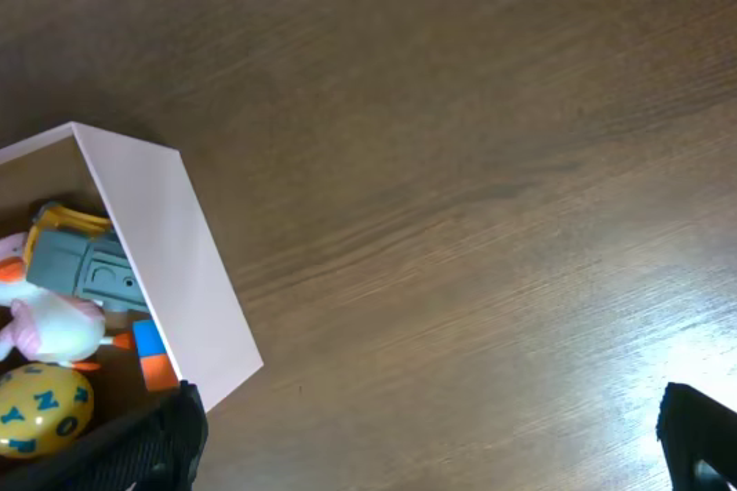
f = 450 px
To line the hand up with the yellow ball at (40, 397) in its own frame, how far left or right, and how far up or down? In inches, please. left 10.3, down 5.9
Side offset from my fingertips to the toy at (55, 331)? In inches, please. left 10.4
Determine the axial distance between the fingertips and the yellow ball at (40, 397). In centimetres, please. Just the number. 16.0
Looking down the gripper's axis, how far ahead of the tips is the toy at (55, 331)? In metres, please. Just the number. 0.192
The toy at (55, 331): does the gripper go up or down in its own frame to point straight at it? down
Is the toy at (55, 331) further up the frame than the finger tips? yes
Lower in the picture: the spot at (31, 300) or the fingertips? the fingertips
